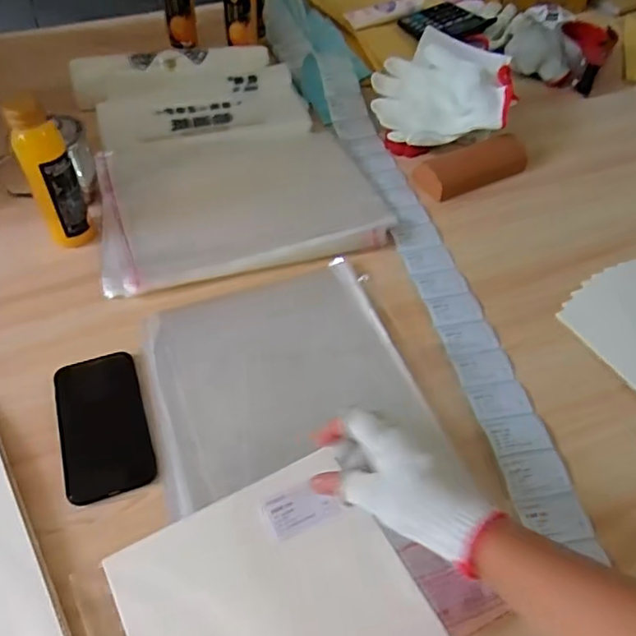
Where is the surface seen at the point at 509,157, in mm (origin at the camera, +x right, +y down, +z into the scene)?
(251, -210, 765)

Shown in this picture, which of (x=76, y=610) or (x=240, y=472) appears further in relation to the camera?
(x=240, y=472)

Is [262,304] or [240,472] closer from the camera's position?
[240,472]

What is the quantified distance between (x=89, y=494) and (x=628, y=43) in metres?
1.141

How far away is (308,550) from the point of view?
47.6cm

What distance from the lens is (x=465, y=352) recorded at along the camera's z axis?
0.611 meters

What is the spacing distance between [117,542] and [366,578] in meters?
0.203

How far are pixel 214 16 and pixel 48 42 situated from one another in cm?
30.2

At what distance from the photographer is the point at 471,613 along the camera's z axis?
1.489ft

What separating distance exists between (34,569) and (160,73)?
2.262 ft

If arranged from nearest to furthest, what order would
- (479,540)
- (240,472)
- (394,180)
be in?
(479,540) < (240,472) < (394,180)

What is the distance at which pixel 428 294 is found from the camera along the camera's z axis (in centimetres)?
66.5

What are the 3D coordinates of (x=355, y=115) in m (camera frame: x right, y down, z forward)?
(0.056, -0.301, 0.871)

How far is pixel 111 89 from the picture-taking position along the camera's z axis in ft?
2.756

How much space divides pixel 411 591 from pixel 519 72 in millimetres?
826

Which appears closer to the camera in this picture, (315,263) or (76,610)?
(76,610)

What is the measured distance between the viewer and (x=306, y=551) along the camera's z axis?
475 millimetres

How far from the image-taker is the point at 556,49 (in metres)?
0.921

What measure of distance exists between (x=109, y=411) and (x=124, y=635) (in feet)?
0.660

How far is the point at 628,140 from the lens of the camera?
98.3 cm

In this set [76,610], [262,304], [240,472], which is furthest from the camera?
[262,304]

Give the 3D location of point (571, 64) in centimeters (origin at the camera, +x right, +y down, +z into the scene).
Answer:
(40.8, -40.8, 94.2)

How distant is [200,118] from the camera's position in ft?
2.749
